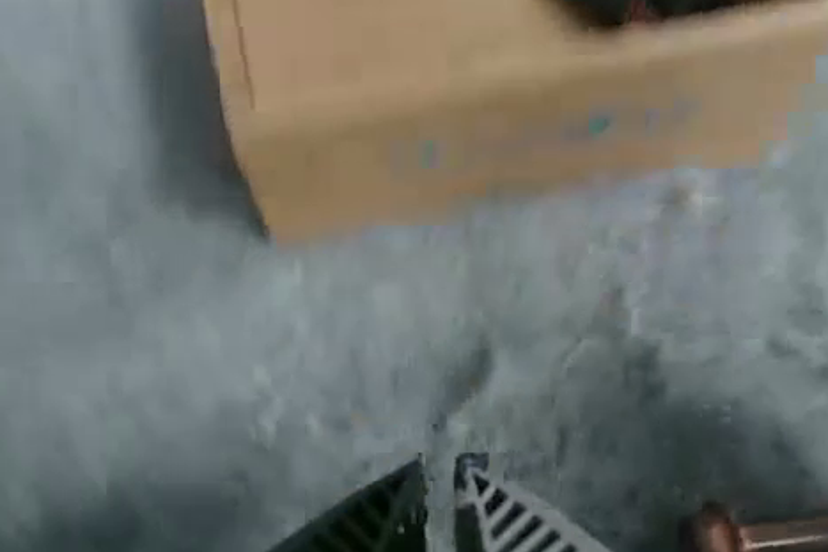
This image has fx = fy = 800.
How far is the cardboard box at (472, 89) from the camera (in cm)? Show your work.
True span ~ 14.7 cm
Opposite edges: (220, 89), (802, 89)
Span in pixels = 802 - 220 = 582 px
Distance = focal length * true span / span in pixels = 800 * 14.7 / 582 = 20.2 cm
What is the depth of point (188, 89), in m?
0.258
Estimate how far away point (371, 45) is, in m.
0.265
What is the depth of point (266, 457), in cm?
20.4
